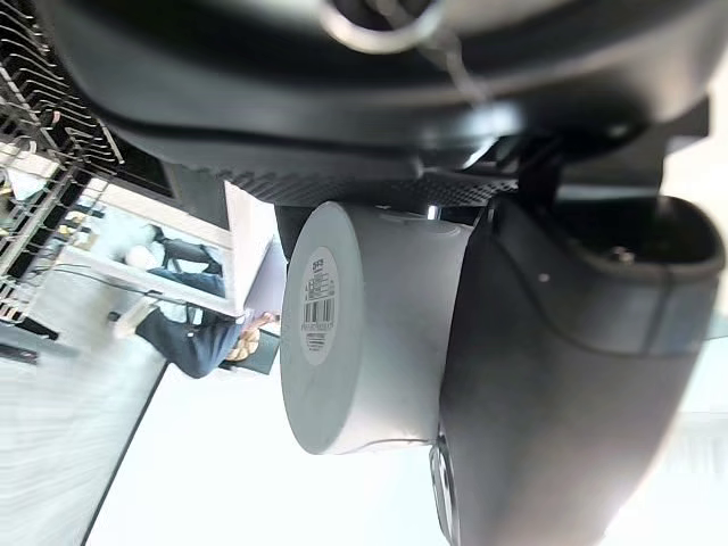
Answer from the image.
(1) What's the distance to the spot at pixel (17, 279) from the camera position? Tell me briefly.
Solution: Approximately 20 in.
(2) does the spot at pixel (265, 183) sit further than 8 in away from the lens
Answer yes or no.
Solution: no
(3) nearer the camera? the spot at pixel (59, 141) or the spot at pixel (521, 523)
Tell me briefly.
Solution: The spot at pixel (521, 523) is in front.
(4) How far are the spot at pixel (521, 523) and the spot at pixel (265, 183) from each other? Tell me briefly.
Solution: Roughly 3 in.
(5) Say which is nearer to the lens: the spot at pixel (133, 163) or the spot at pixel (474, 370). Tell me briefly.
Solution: The spot at pixel (474, 370) is closer.
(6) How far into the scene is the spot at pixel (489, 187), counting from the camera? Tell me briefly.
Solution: Somewhere near 3 in.
